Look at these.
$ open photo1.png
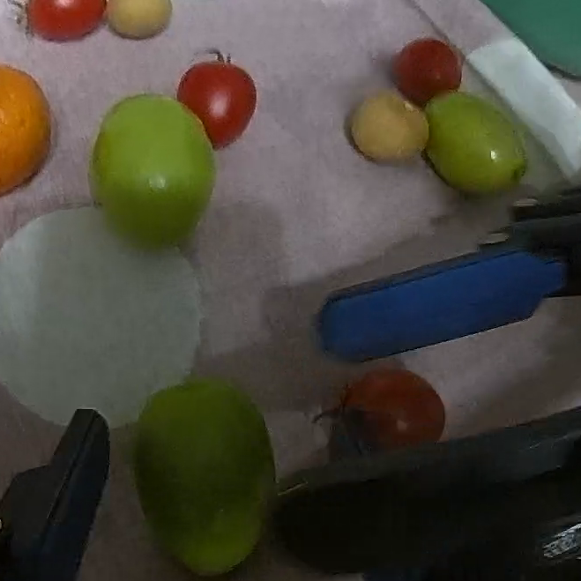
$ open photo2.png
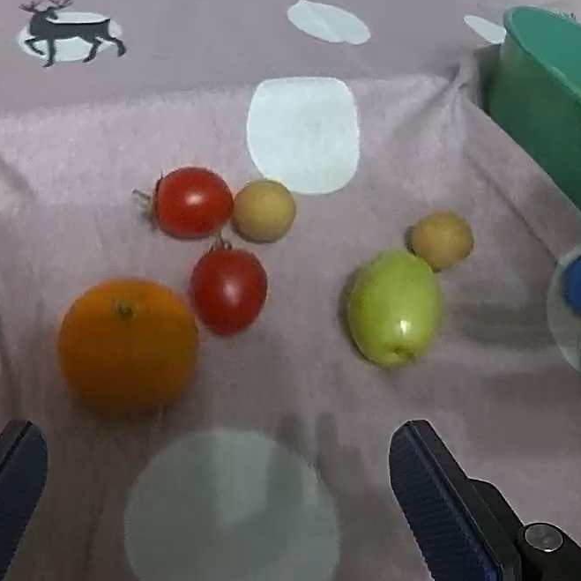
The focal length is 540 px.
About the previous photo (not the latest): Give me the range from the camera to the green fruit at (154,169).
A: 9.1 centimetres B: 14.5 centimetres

B: 14.5 centimetres

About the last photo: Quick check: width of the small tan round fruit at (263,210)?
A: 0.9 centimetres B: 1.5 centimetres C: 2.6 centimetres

C: 2.6 centimetres

